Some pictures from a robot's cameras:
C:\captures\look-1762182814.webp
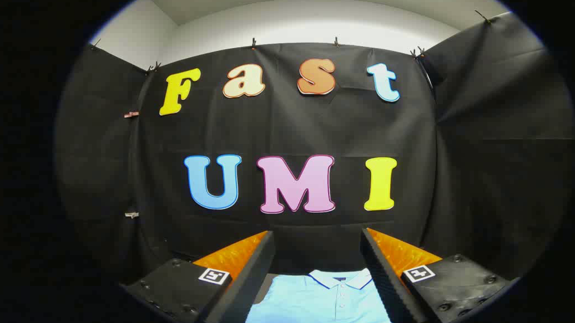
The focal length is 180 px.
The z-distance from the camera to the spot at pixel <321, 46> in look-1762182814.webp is 95.4 cm.
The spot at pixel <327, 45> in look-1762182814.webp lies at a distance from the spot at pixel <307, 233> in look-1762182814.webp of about 130.8 cm.
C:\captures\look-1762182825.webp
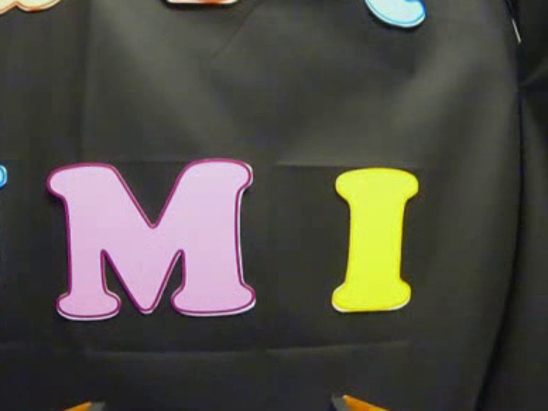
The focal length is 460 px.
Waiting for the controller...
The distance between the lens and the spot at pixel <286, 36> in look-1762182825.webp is 89.0 cm.
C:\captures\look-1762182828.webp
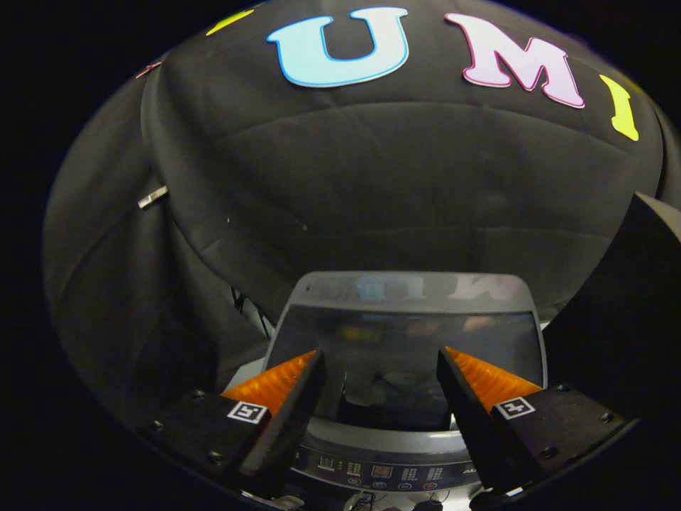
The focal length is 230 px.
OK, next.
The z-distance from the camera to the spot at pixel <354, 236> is 63.7 cm.
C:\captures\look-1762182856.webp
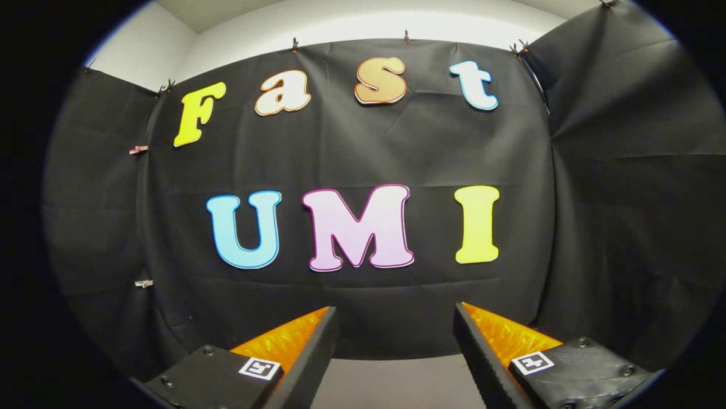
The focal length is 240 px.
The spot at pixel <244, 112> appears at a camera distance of 88.5 cm.
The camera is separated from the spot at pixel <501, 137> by 82.8 cm.
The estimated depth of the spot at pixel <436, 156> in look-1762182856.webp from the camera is 82.7 cm.
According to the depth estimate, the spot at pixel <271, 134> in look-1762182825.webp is 85.8 cm from the camera.
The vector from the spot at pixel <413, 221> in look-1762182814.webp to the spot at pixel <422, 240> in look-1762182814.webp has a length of 19.1 cm.
